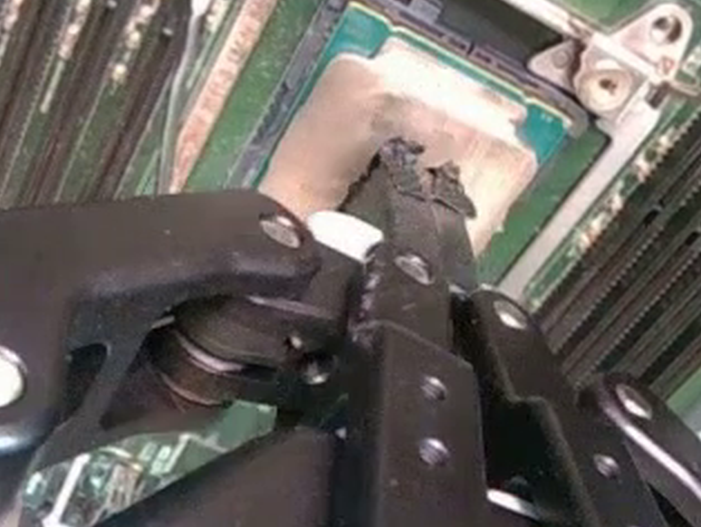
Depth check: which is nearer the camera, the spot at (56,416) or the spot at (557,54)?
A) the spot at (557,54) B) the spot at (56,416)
B
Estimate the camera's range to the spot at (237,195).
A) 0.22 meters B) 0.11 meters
B
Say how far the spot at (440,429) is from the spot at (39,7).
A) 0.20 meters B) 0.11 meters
B
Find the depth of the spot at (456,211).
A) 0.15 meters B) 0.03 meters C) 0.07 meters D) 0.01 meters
A
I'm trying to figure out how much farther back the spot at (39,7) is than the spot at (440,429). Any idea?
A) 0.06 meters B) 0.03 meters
A
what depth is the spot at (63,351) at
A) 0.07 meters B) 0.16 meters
A
